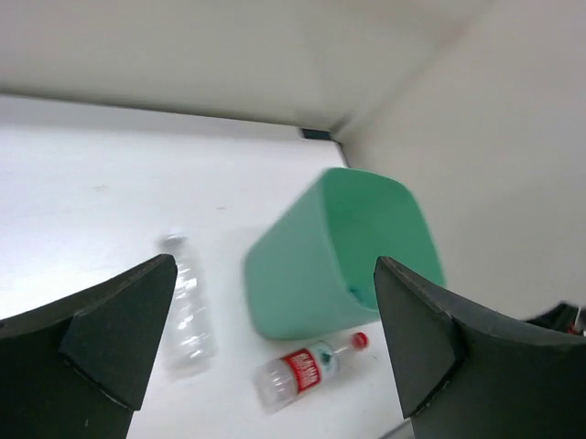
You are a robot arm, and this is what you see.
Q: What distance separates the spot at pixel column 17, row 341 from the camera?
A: Roughly 6.4 cm from the viewpoint.
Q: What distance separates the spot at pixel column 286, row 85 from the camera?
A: Roughly 74.5 cm from the viewpoint.
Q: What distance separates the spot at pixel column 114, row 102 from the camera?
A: Roughly 64.5 cm from the viewpoint.
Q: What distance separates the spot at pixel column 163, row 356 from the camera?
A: Roughly 51.6 cm from the viewpoint.
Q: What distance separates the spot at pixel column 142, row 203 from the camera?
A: Roughly 59.2 cm from the viewpoint.
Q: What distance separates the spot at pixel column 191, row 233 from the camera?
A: Roughly 61.6 cm from the viewpoint.
